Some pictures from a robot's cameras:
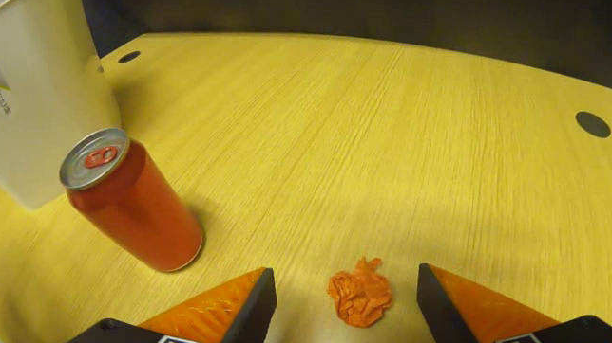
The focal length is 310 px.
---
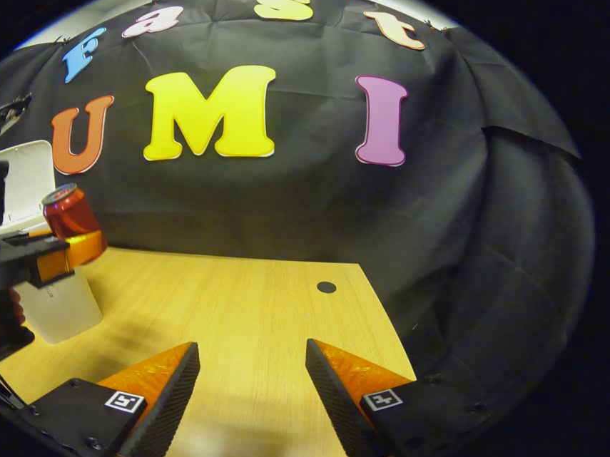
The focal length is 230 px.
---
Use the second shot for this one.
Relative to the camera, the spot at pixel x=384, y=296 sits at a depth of 76 cm.
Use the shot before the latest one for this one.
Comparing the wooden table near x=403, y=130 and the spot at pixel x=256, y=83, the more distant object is the spot at pixel x=256, y=83.
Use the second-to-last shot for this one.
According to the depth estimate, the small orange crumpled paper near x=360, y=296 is 18 cm from the camera.
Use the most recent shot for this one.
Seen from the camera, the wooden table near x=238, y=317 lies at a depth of 44 cm.
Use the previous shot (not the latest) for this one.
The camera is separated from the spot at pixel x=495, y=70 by 35 cm.
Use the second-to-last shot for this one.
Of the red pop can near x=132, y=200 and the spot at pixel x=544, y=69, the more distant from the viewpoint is the spot at pixel x=544, y=69.
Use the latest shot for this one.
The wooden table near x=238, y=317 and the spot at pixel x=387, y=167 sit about 55 cm from each other.
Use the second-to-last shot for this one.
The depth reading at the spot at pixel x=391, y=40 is 42 cm.
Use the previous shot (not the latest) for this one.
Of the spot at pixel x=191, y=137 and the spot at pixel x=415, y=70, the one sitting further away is the spot at pixel x=415, y=70.
